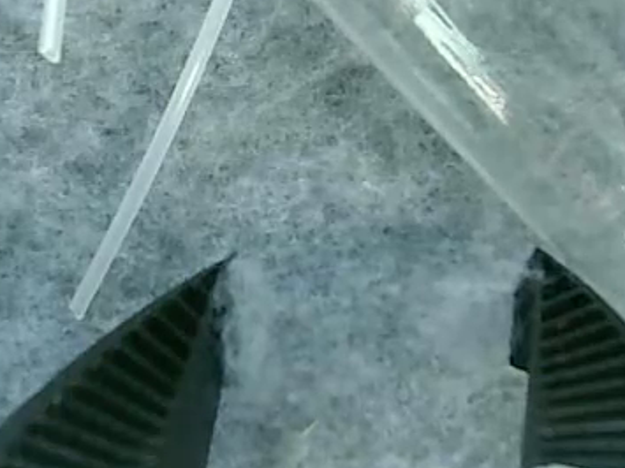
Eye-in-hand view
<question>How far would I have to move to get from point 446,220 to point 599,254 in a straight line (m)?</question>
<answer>0.025m</answer>
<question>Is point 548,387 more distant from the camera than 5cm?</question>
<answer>Yes</answer>
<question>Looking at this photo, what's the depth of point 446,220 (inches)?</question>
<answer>5.3in</answer>
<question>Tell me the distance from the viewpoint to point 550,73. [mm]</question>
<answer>132mm</answer>
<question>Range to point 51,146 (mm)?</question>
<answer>135mm</answer>
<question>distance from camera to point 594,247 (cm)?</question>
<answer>13.3cm</answer>
